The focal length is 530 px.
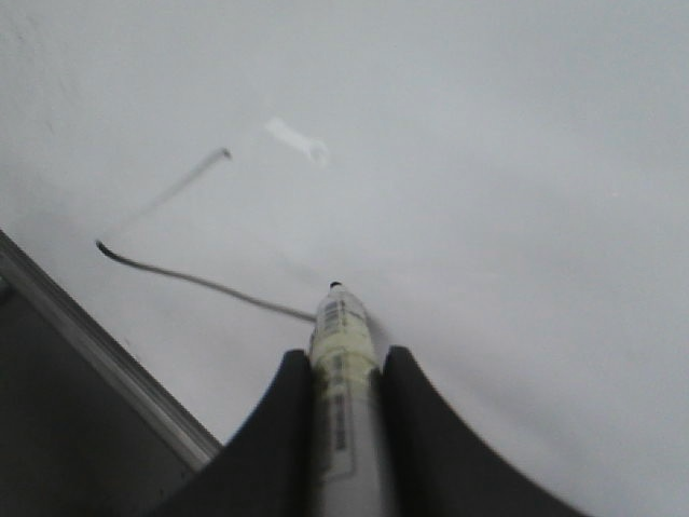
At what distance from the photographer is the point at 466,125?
180 millimetres

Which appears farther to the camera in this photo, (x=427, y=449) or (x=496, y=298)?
(x=496, y=298)

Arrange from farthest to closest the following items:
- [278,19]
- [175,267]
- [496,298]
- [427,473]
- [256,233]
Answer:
[175,267], [256,233], [278,19], [496,298], [427,473]

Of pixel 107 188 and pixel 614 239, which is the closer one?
pixel 614 239

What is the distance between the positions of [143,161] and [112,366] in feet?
0.345

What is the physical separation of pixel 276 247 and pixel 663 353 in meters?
0.147

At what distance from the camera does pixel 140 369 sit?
10.65 inches

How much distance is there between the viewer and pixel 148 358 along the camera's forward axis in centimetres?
27.4

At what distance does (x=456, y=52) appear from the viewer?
0.179 meters

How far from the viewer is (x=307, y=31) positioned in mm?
207

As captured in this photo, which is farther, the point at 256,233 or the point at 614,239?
the point at 256,233

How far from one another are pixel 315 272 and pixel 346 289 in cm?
1.6

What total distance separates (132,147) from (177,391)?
123 mm

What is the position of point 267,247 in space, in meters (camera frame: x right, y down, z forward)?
(-0.033, -0.005, 0.231)

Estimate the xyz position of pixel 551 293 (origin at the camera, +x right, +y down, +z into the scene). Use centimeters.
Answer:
(6.8, 1.1, 17.4)

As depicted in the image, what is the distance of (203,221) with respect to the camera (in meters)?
0.247

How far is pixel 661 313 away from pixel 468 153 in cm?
7.7

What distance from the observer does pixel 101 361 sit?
27.7 centimetres

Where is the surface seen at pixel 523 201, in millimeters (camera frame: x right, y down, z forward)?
(59, -19, 174)

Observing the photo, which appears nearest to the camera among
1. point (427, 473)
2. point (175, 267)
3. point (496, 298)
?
point (427, 473)

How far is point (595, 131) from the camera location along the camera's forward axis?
0.161 m

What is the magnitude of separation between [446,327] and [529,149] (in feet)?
0.226

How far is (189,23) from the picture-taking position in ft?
0.775
